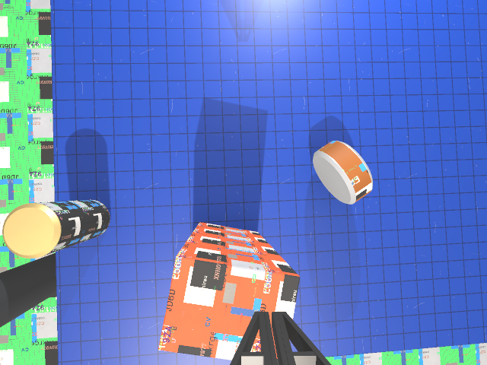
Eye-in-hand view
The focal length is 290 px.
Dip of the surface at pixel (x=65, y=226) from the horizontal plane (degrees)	90°
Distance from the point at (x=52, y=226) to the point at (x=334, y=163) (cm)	31.0cm
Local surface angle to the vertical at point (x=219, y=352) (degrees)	90°
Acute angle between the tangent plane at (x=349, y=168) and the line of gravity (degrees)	82°
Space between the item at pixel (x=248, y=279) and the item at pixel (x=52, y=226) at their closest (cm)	12.2cm
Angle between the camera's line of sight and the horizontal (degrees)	85°
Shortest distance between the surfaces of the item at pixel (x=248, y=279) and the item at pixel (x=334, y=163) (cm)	11.9cm
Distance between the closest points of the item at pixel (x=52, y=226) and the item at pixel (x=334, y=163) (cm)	29.2cm
